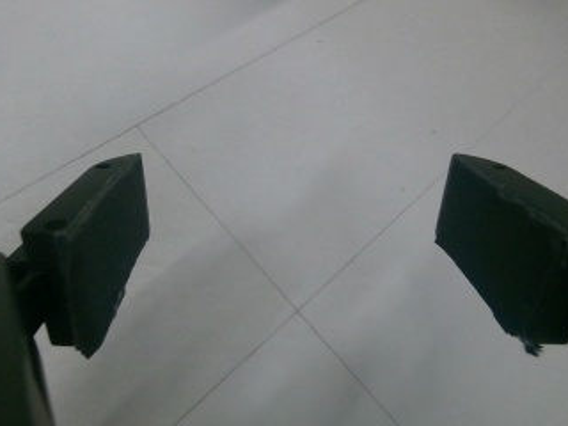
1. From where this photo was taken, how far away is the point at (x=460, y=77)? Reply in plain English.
I'd estimate 18.6 cm.
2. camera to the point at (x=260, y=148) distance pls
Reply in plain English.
15.0 cm from the camera.
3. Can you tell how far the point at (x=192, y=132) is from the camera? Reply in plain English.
Roughly 14.8 cm.
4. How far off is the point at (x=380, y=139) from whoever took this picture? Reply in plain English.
About 16.2 cm from the camera.
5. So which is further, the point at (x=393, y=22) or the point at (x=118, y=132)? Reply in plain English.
I'd go with the point at (x=393, y=22).
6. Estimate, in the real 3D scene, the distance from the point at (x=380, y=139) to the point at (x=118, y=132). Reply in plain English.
Around 10.5 cm, point to point.
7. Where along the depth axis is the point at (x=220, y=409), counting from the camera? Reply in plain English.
Approximately 11.0 cm.
